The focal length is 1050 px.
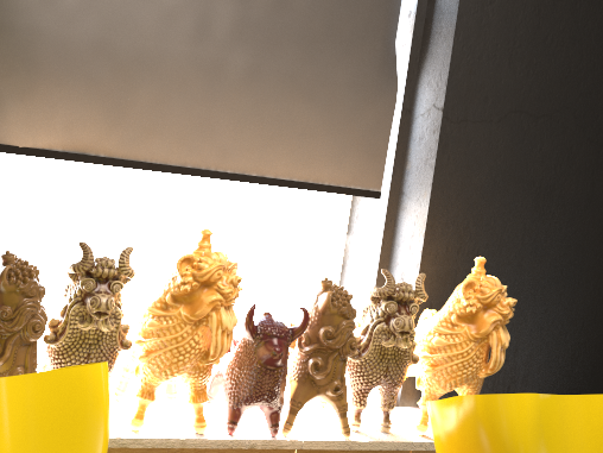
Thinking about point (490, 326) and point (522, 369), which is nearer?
point (490, 326)

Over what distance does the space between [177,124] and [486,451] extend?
5.21 ft

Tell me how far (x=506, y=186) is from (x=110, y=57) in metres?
1.69

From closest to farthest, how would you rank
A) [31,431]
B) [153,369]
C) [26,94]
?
1. [31,431]
2. [153,369]
3. [26,94]

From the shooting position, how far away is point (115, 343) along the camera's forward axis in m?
3.23

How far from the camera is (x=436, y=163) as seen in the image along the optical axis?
415 centimetres

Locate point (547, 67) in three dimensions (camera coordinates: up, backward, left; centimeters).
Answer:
(65, -433, -101)

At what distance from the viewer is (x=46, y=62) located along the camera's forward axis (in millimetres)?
3562

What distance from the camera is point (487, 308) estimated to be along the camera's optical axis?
12.4 ft

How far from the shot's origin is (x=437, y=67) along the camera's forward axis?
4.18 metres

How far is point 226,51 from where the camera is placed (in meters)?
3.89

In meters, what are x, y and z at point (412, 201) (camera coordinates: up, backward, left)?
(0.10, -4.26, -0.44)

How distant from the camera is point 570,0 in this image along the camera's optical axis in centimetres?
434

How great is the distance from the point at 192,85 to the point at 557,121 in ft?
5.10

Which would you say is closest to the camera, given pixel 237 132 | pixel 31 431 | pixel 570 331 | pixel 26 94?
pixel 31 431

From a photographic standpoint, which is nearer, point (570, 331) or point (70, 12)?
point (70, 12)

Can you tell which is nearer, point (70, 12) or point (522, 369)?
point (70, 12)

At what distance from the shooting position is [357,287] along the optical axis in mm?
4479

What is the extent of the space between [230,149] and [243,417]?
99 cm

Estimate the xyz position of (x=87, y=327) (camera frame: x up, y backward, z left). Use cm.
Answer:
(-30, -313, 64)

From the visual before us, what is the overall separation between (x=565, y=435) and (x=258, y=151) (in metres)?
1.52

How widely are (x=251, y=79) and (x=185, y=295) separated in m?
1.06

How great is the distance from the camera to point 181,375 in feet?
11.0
